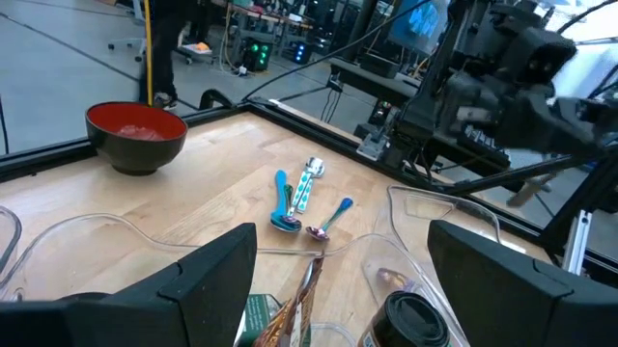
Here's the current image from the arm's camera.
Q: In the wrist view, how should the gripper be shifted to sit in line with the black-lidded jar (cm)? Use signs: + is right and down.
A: [5.1, 9.9]
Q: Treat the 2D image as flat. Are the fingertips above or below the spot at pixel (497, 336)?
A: above
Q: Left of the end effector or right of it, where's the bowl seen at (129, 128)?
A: left
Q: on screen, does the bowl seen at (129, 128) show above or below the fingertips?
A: above
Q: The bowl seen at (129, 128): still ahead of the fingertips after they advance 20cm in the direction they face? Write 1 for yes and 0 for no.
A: 1
